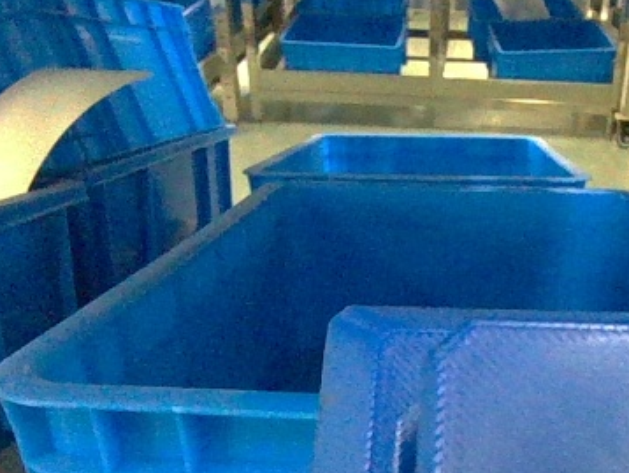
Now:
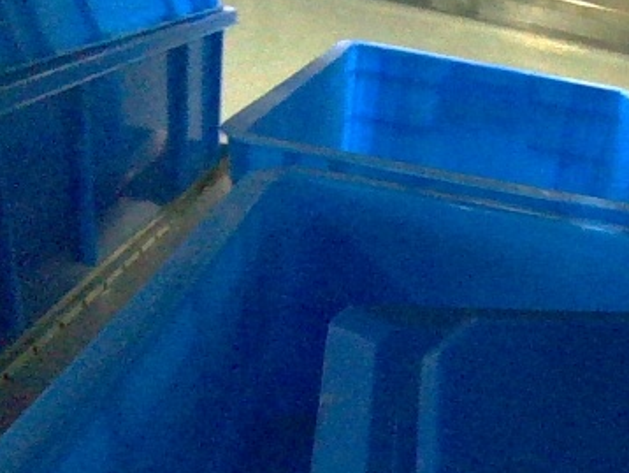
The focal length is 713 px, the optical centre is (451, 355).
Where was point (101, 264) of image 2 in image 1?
hidden
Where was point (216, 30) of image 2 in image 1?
[224, 139]
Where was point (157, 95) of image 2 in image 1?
[190, 183]
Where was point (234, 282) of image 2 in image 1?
[265, 233]
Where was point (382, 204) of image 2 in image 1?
[348, 194]
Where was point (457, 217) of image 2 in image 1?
[396, 194]
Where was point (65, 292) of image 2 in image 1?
hidden
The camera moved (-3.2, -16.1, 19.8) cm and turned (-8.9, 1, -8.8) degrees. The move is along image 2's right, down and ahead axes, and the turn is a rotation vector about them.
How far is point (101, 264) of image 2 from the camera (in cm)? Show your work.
Match in image 1: hidden, so can't triangulate
Estimated depth ≈ 53.5 cm
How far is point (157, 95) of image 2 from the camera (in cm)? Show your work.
Match in image 1: (190, 183)
Lens distortion: small
Corrected for the turn = (190, 183) rotated by (8.9, -1, 8.8) degrees = (201, 17)
Disparity in y = 17 - 95 = -78 px
Pixels from centre = 17 - 355 = -338 px
Depth = (focal length × move down - pixels from centre × move ahead) / disparity = (713 × (-16.1) - (-338) × 19.8) / (-78) = (-11479.3 - (-6692.4)) / (-78) = -4786.9 / (-78) = 61.4 cm
